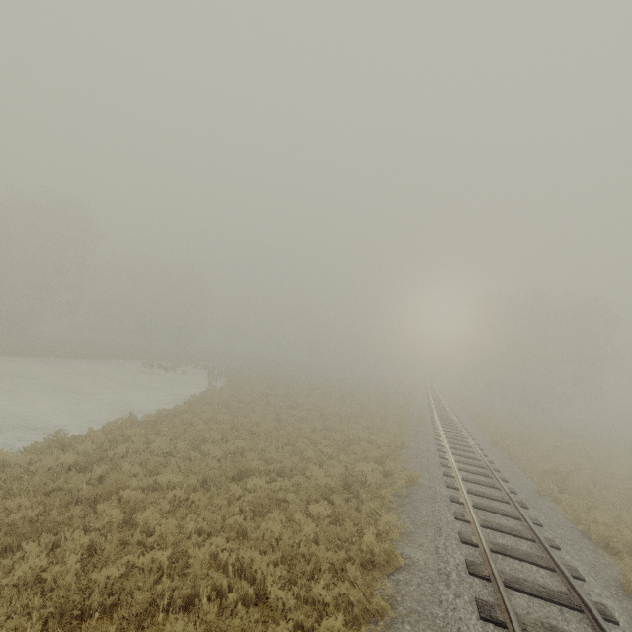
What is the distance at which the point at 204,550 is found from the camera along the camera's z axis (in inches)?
241

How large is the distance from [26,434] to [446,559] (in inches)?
593

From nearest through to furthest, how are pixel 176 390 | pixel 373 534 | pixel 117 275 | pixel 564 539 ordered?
pixel 373 534 → pixel 564 539 → pixel 176 390 → pixel 117 275

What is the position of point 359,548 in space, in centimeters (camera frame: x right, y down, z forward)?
(102, 538, 731)

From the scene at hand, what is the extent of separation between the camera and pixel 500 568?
6.90 metres

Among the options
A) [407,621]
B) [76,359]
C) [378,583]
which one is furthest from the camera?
[76,359]

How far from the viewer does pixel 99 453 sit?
31.3 ft

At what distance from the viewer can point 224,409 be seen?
724 inches

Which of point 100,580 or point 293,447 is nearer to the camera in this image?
point 100,580

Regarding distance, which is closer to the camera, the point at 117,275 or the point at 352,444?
the point at 352,444

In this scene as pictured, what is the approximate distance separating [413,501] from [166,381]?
995 inches

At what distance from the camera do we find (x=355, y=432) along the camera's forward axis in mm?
17531

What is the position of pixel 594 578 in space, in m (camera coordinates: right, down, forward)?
(6.34, 5.96, 7.18)

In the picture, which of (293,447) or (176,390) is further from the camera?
(176,390)

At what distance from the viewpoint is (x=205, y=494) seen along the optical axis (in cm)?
898
